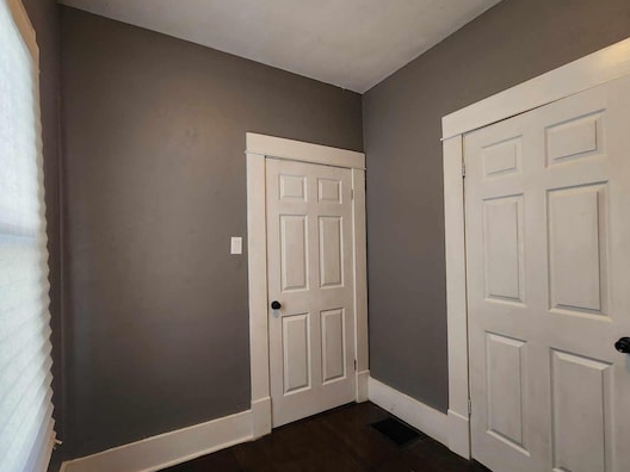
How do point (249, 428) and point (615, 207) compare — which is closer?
point (615, 207)

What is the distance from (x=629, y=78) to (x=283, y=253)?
78.1 inches

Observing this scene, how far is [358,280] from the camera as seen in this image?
104 inches

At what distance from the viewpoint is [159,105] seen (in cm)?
195

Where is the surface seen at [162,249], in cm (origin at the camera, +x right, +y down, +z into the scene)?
(-94, 9, 193)

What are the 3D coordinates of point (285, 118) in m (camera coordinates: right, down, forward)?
(-0.22, -0.88, 2.39)

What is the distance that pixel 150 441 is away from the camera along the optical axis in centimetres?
183

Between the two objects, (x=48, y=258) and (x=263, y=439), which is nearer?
(x=48, y=258)

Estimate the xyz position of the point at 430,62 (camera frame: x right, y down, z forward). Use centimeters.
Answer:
(78, -117, 217)

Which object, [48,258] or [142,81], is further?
[142,81]

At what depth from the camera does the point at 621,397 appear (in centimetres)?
133

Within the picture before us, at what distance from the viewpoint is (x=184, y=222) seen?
2001 mm

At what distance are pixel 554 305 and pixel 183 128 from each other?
2305 mm

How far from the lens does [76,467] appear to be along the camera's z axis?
5.44ft

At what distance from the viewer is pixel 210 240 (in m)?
2.08

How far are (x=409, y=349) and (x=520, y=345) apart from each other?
2.62ft

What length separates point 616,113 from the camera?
1.35 meters

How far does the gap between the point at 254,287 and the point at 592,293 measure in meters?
1.84

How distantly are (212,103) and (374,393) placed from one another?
252 centimetres

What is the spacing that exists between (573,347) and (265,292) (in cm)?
174

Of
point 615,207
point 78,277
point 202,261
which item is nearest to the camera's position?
point 615,207

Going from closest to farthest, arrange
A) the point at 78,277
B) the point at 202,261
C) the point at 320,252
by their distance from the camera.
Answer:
1. the point at 78,277
2. the point at 202,261
3. the point at 320,252

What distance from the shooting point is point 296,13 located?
1.84 m
